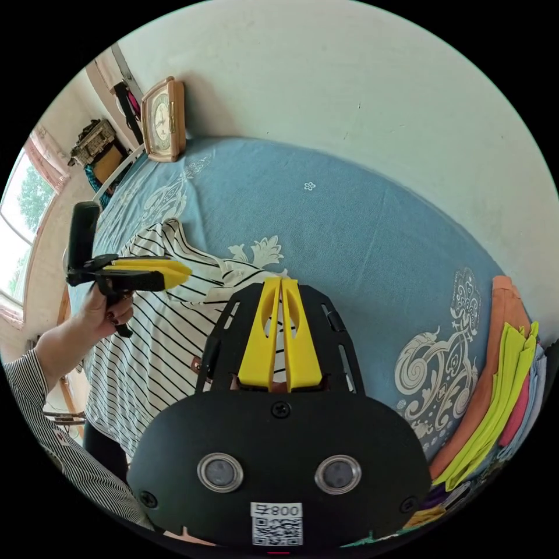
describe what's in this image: A fisheye view over a bed with a blue patterned cover, where a striped garment is laid out near black and yellow grippers, one of them held by a person, with a pile of colorful folded clothes on the right and a clock at the back.
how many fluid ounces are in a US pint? There are 16 US fluid ounces in a US pint.
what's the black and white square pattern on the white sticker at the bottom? It's a QR code.
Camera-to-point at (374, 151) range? Somewhere near 26 centimetres.
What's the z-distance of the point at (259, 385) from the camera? It's about 6 centimetres away.
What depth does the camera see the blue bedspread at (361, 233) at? Somewhere near 25 centimetres.
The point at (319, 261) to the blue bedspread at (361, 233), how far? My estimate is 9 centimetres.
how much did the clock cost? Can't tell from the photo.
